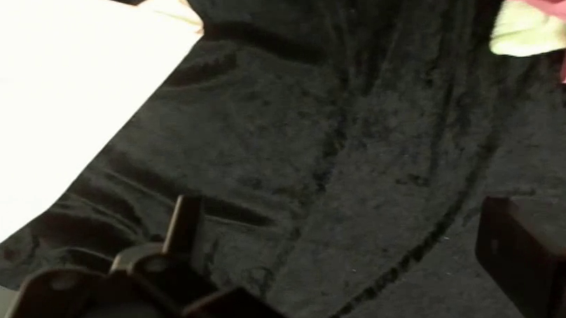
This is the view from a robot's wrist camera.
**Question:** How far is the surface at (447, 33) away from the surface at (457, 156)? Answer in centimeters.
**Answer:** 10.4 cm

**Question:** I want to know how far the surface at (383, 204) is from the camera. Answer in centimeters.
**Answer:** 44.4 cm

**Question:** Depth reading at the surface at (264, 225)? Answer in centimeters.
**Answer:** 44.5 cm

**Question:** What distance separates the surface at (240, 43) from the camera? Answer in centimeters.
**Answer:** 36.4 cm

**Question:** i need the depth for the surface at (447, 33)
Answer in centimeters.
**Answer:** 37.4 cm

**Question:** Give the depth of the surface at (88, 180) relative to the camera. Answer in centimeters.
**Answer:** 40.4 cm

